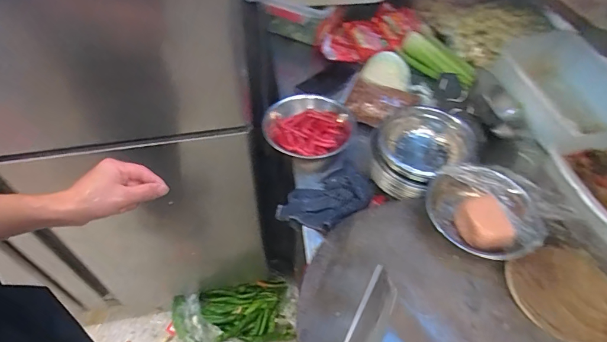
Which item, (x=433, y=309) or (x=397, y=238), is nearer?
(x=433, y=309)

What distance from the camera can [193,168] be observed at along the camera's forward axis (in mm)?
1300

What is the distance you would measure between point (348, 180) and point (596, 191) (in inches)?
18.02

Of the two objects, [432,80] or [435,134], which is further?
[432,80]

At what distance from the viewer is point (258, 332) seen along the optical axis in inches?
52.53

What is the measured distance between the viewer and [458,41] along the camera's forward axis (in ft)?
3.41

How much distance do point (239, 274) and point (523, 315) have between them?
3.126 ft

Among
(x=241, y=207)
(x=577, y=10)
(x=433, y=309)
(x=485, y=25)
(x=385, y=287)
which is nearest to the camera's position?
(x=385, y=287)

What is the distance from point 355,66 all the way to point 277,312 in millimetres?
874

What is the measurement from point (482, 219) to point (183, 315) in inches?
43.43

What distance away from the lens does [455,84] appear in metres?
0.88

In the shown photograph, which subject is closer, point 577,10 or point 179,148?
point 577,10

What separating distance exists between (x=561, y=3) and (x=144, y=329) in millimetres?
1498

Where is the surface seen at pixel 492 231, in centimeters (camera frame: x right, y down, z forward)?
(27.9, 8.9, 56.3)

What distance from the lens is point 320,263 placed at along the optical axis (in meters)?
0.58

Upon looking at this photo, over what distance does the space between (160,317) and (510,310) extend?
122.5 cm

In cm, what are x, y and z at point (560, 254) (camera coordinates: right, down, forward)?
(37.9, 12.3, 56.2)

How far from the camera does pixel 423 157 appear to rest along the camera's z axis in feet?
2.38

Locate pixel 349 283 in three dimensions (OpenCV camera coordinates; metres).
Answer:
(0.067, 0.163, 0.556)

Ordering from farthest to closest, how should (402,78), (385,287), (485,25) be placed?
(485,25)
(402,78)
(385,287)

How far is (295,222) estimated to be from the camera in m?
0.72

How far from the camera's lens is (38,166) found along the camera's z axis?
2.961ft

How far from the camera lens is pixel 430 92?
92.6cm
